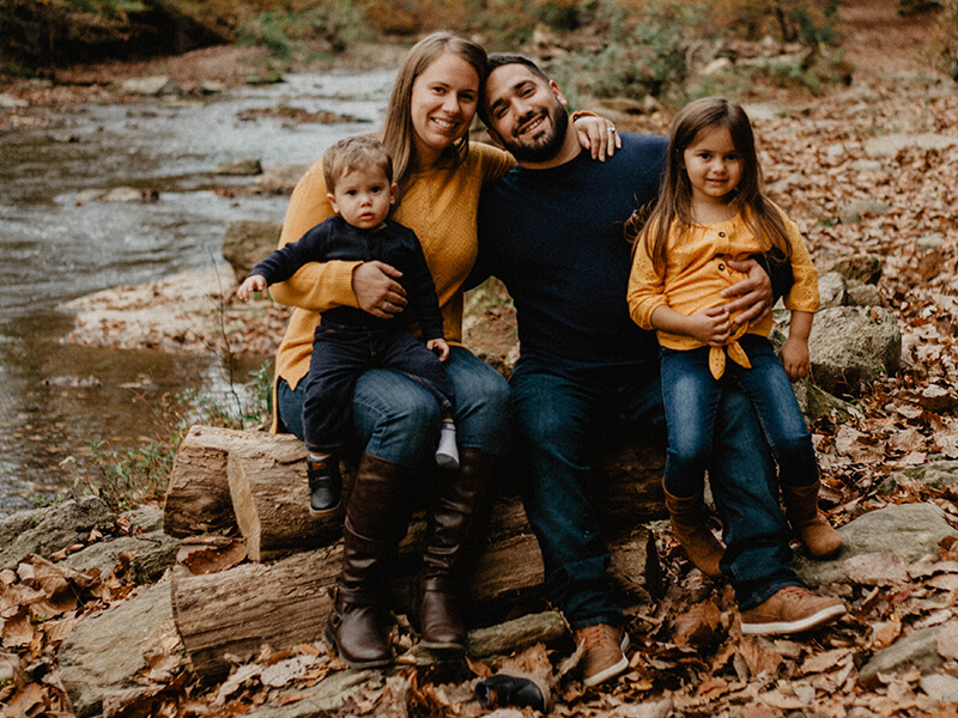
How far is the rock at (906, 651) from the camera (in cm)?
295.5
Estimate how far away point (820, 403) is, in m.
4.855
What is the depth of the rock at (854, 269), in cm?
643.4
